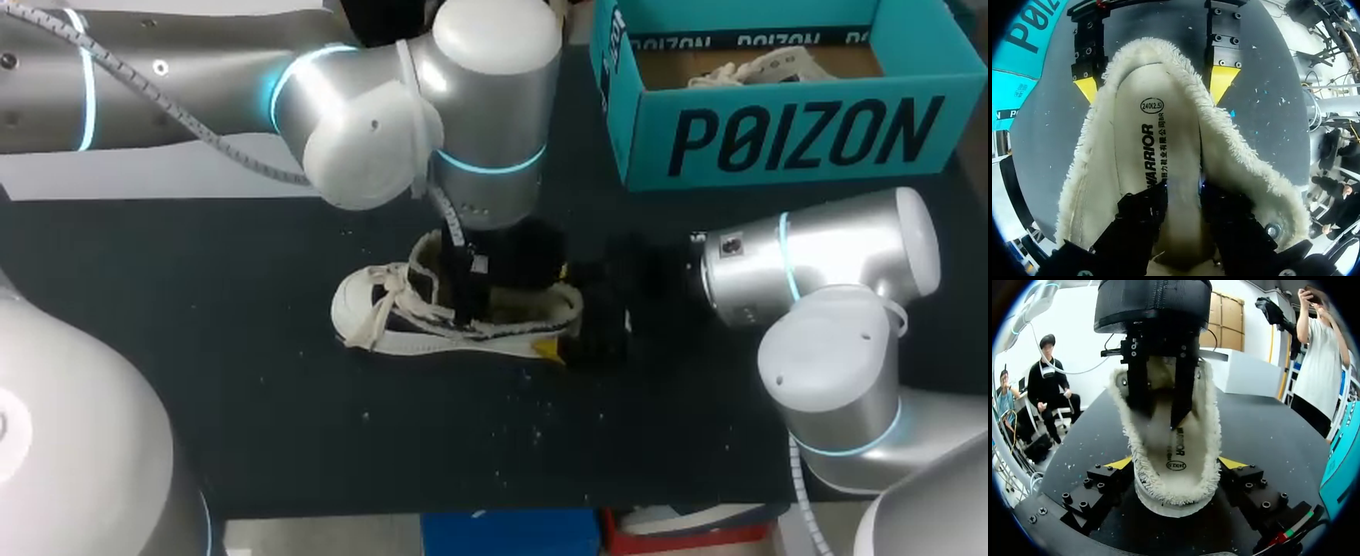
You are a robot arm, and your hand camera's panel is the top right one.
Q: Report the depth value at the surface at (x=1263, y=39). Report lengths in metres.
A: 0.103 meters.
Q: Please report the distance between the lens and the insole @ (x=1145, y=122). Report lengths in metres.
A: 0.106 meters.
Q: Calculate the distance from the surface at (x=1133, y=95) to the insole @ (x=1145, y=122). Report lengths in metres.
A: 0.025 meters.
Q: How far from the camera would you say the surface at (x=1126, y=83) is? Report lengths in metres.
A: 0.101 meters.
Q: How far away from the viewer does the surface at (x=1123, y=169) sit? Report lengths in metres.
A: 0.107 meters.
